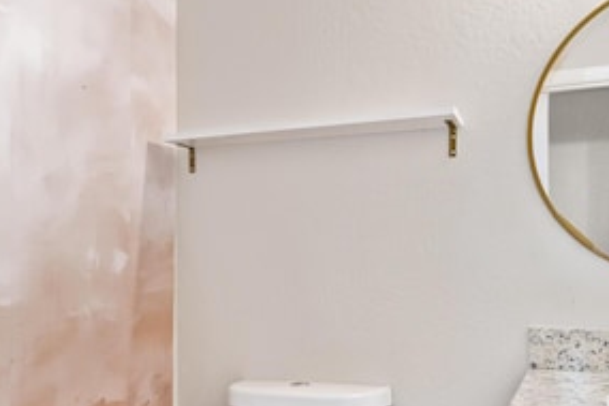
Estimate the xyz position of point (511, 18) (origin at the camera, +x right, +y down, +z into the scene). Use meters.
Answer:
(0.56, -0.49, 1.73)

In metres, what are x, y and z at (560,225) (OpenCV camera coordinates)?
(0.67, 0.06, 1.62)

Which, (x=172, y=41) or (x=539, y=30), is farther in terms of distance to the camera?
(x=172, y=41)

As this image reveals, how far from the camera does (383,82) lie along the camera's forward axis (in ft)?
6.12

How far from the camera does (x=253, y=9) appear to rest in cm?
206

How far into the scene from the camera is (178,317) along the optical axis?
2.03 metres

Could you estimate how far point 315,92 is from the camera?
6.38ft

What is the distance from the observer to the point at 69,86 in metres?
1.67

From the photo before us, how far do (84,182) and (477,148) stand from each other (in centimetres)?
106

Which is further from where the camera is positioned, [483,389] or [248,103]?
[248,103]

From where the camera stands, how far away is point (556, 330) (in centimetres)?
159

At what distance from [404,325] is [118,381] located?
83cm

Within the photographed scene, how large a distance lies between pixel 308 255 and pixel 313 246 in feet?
0.10

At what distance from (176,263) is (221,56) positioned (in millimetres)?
683

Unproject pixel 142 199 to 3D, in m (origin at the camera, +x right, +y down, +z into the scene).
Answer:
(-0.49, 0.00, 1.91)

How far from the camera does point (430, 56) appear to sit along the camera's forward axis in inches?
71.5

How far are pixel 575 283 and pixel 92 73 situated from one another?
140cm

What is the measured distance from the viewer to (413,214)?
177 centimetres

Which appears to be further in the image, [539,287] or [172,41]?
[172,41]

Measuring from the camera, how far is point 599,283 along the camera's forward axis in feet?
5.17

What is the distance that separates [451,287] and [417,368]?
25 centimetres
